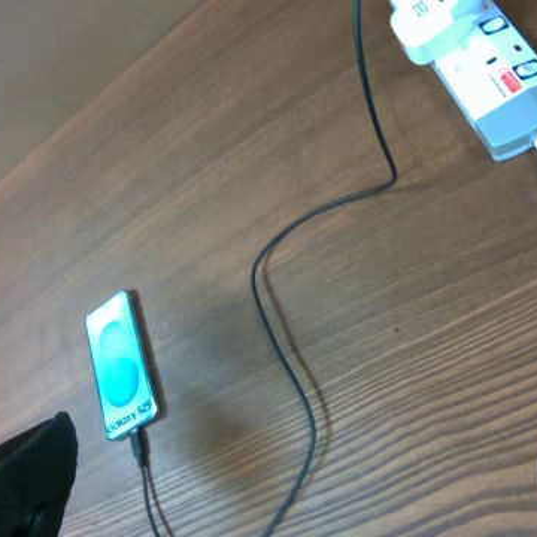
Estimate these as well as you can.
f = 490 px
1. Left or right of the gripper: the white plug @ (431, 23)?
right
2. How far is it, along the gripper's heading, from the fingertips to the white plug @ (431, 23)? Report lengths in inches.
13.8
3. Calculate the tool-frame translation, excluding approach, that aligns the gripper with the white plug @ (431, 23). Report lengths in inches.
3.7 to the right and 3.5 up
